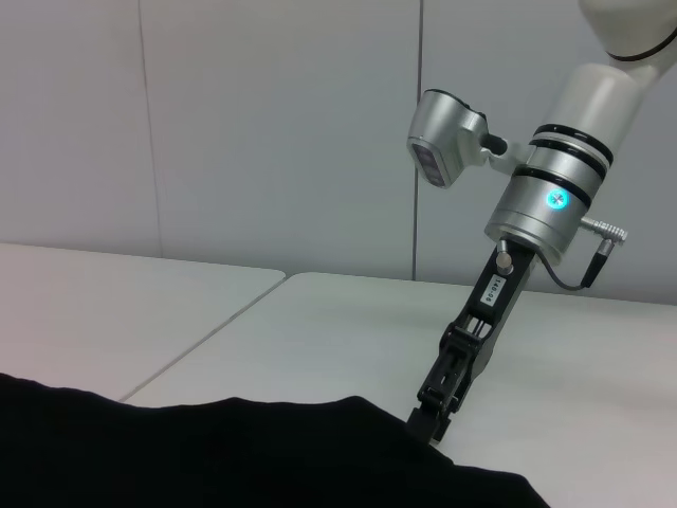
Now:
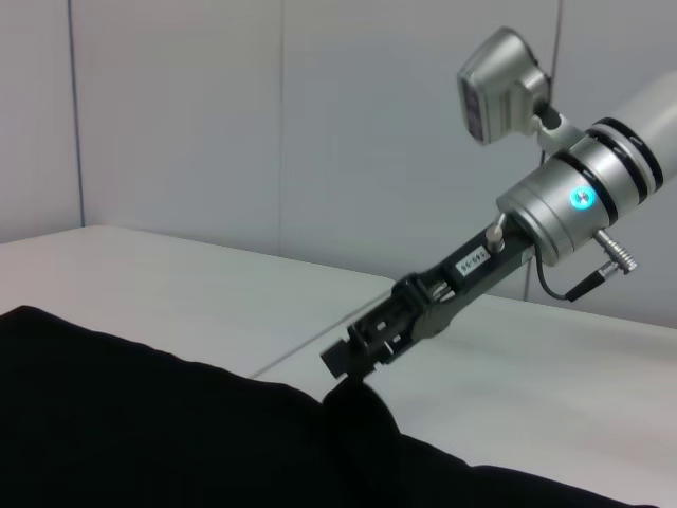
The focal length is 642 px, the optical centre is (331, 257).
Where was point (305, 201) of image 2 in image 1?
[183, 198]
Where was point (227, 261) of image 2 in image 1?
[104, 269]
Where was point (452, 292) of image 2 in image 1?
moved
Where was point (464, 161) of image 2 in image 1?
[342, 145]
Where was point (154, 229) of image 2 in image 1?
[21, 240]
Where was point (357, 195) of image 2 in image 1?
[237, 187]
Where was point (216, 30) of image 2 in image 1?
[65, 20]
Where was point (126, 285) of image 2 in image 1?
out of view
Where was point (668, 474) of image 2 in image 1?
[551, 444]
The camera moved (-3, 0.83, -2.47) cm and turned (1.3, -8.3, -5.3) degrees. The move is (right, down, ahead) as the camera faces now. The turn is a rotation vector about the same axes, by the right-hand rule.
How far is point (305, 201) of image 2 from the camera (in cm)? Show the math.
Same point in image 1: (183, 198)
Lens distortion: small
With the camera's turn undone = (183, 198) rotated by (-1.3, 8.3, 5.3) degrees = (284, 205)
Disparity in x = 284 - 305 = -21 px
Pixels from centre = 284 - 331 = -47 px
Depth = (focal length * move right - pixels from centre * move ahead) / disparity = (642 * (-3) - (-47) * (-2.47)) / (-21) = (-1926 - 116.09) / (-21) = -2042.09 / (-21) = 97.2 cm
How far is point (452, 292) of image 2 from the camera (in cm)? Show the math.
Same point in image 1: it moved, so can't triangulate
Depth ~ 45.3 cm
